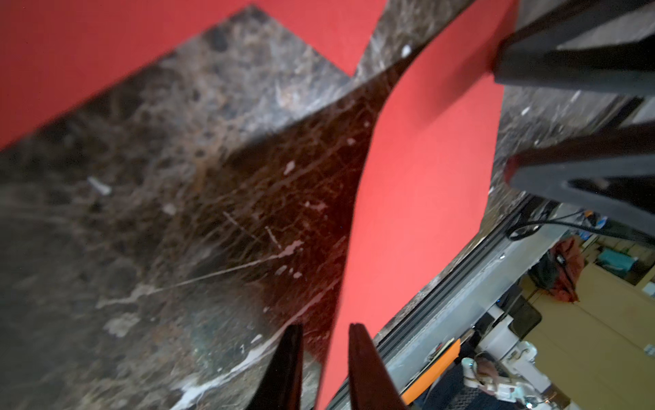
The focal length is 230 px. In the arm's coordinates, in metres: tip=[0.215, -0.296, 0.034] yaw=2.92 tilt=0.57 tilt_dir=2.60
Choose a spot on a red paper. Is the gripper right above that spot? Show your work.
Red paper: at (73, 46)
Going straight down, the gripper lands at: (301, 292)
Offset right in the picture: about -0.036 m
Offset up in the picture: about 0.095 m
Picture right, in the arm's axes = (cos(yaw), sin(yaw)) = (cos(2.92), sin(2.92)) = (-0.976, 0.220)
Picture up, in the arm's axes = (-sin(yaw), cos(yaw)) = (-0.220, -0.976)
Move = offset right * picture right + offset up * picture up = -0.036 * (-0.976, 0.220) + 0.095 * (-0.220, -0.976) = (0.014, -0.101) m
Goal = tip + move = (0.215, -0.296) + (0.014, -0.101) = (0.229, -0.397) m
Distance to move = sqrt(0.014^2 + (-0.101)^2) = 0.102 m
Lined up (within 0.02 m)? 0.102 >= 0.02, so no
